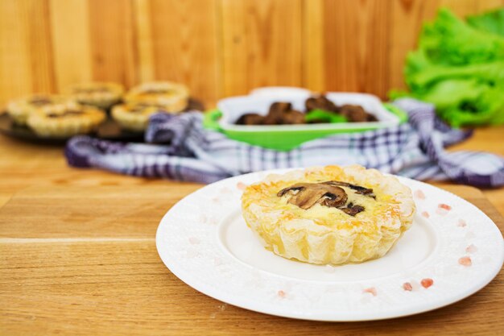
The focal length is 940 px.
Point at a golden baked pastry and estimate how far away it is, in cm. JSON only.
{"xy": [328, 213], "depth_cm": 66.9}
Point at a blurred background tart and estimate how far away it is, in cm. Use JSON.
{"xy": [65, 120], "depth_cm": 102.2}
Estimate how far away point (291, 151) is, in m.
0.910
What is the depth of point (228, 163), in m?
0.908
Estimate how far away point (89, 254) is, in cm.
70.0
